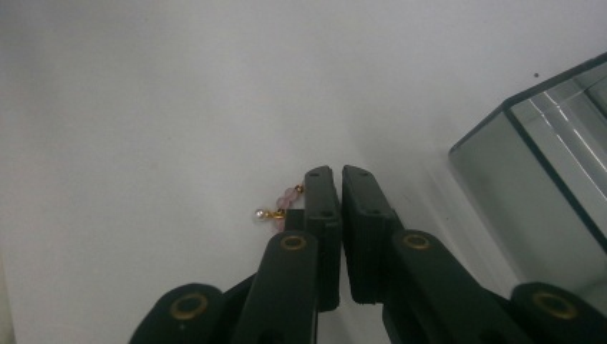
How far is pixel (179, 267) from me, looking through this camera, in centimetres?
About 10.7 cm.
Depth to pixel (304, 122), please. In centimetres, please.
That's 12.3 cm.
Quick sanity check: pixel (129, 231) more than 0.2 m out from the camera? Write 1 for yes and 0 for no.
0
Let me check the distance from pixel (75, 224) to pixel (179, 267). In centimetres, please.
The distance is about 4.2 cm.
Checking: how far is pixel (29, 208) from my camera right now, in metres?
Estimated at 0.113 m.
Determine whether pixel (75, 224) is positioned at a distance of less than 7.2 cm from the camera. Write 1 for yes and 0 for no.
0
